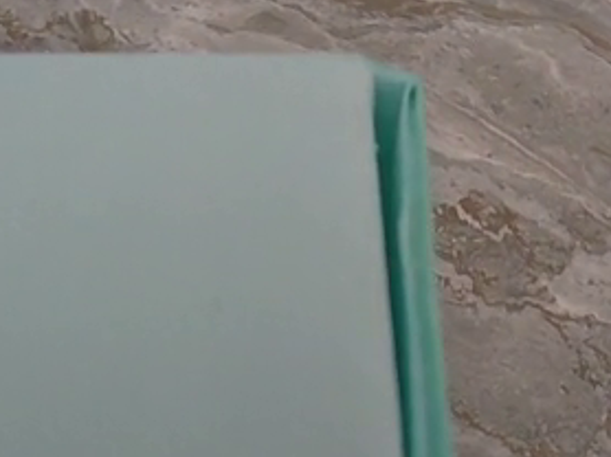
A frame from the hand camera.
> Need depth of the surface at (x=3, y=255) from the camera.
0.065 meters
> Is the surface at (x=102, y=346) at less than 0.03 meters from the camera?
no
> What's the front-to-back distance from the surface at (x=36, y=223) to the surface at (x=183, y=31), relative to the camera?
0.274 meters
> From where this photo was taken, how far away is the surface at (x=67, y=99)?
0.072 meters
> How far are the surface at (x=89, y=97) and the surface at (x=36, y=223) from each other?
0.012 meters
